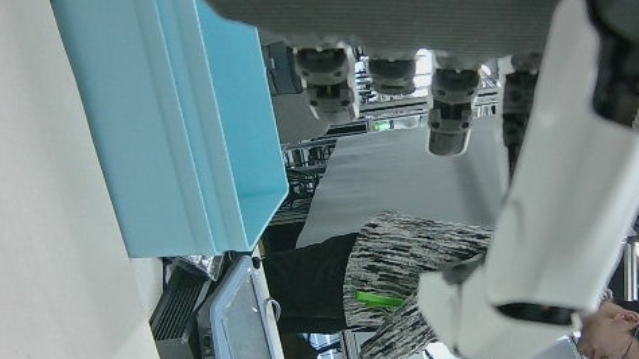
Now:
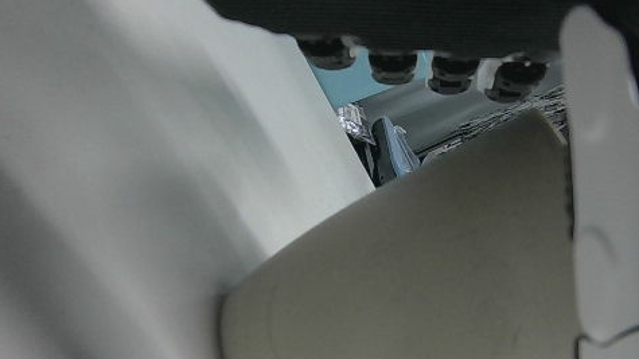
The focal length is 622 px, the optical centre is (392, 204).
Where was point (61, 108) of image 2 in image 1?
out of view
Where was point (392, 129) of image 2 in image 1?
[246, 268]
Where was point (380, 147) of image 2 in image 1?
[220, 283]
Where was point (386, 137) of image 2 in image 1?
[230, 276]
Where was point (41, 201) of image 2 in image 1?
out of view
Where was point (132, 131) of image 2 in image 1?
out of view
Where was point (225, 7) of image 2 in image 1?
on the gripper
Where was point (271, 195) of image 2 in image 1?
out of view
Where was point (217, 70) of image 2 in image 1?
out of view
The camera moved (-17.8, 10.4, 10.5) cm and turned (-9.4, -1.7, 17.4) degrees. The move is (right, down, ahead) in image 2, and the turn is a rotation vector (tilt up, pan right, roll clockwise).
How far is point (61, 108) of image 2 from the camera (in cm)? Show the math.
Same point in image 1: out of view, so can't triangulate
Depth by eye ≈ 15.1 cm
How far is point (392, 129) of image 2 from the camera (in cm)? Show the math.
Same point in image 1: (246, 268)
Lens distortion: small
Corrected for the turn = (246, 268) rotated by (9.4, 1.7, -17.4) degrees = (276, 205)
Shift in x = 276 - 392 = -116 px
Pixels from centre = 276 - 392 = -116 px
Depth = (focal length · move right - pixels from centre · move ahead) / shift = (622 · (-17.8) - (-116) · 10.5) / (-116) = (-11071.6 - (-1218)) / (-116) = -9853.6 / (-116) = 84.9 cm
